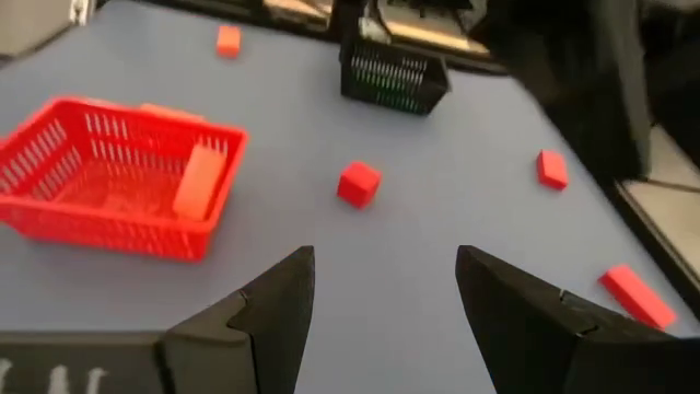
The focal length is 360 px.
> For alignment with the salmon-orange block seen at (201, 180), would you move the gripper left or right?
left
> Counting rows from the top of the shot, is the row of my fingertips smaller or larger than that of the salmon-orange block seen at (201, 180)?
larger
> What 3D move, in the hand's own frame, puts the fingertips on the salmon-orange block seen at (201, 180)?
5.1 inches to the left, 1.1 inches down, 6.7 inches forward
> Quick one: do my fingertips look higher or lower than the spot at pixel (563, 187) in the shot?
lower
